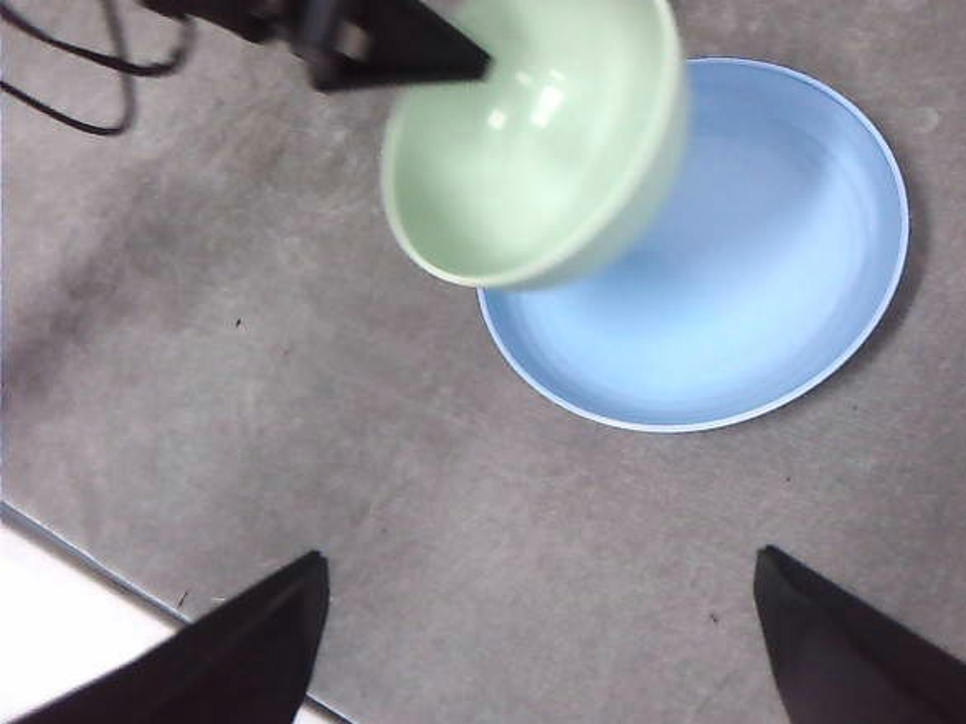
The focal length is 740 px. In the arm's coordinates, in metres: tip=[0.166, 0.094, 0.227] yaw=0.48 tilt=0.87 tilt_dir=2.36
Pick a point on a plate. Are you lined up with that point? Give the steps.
Plate: at (727, 281)
Going straight down, the gripper lands at: (711, 678)
Error right in the image ≈ 0.025 m
Error up in the image ≈ 0.178 m
Image right, in the arm's axes = (cos(yaw), sin(yaw)) = (cos(0.48), sin(0.48)) = (0.887, 0.462)
Image up, in the arm's axes = (-sin(yaw), cos(yaw)) = (-0.462, 0.887)
Move = error right * image right + error up * image up = 0.025 * (0.887, 0.462) + 0.178 * (-0.462, 0.887) = (-0.060, 0.169) m
New position = tip + move = (0.166, 0.094) + (-0.060, 0.169) = (0.106, 0.263) m
Length of the move = sqrt((-0.060)^2 + 0.169^2) = 0.179 m
Lined up (within 0.02 m)? 0.179 >= 0.02, so no
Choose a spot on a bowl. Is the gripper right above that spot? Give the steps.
Bowl: at (537, 139)
Going straight down, the gripper lands at: (711, 678)
Error right in the image ≈ -0.049 m
Error up in the image ≈ 0.230 m
Image right, in the arm's axes = (cos(yaw), sin(yaw)) = (cos(0.48), sin(0.48)) = (0.887, 0.462)
Image up, in the arm's axes = (-sin(yaw), cos(yaw)) = (-0.462, 0.887)
Move = error right * image right + error up * image up = -0.049 * (0.887, 0.462) + 0.230 * (-0.462, 0.887) = (-0.150, 0.181) m
New position = tip + move = (0.166, 0.094) + (-0.150, 0.181) = (0.016, 0.275) m
Length of the move = sqrt((-0.150)^2 + 0.181^2) = 0.235 m
Lined up (within 0.02 m)? 0.235 >= 0.02, so no
